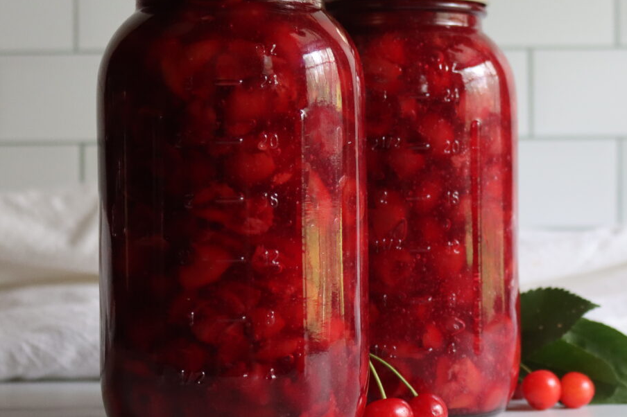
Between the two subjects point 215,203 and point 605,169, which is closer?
point 215,203

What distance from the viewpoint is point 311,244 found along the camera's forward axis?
1.87 feet

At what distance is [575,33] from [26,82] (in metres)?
0.70

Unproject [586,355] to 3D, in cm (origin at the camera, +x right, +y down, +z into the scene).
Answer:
(20, 11, 78)

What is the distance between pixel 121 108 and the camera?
0.57m

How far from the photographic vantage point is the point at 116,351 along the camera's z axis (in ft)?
1.92

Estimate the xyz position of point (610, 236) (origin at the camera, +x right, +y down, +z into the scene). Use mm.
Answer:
(293, 28, 1049)

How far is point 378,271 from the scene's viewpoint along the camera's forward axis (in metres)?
0.66

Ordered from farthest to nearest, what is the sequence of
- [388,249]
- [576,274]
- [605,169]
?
[605,169] → [576,274] → [388,249]

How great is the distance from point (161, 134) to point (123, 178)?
4 centimetres

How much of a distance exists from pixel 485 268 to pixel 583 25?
76cm

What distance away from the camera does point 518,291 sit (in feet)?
2.40

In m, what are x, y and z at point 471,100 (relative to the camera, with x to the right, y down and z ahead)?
(0.10, -0.07, 0.67)

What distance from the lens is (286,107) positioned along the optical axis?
1.82ft

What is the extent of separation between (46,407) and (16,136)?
2.11 feet

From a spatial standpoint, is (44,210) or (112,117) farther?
(44,210)

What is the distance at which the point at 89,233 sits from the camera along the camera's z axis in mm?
1019

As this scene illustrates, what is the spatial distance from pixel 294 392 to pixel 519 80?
88cm

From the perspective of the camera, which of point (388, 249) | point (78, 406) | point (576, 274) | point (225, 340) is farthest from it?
point (576, 274)

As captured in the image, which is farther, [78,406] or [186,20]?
[78,406]

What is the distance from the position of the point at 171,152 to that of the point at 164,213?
0.10ft

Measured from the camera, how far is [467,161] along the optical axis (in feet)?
2.22

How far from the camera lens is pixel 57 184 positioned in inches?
54.5
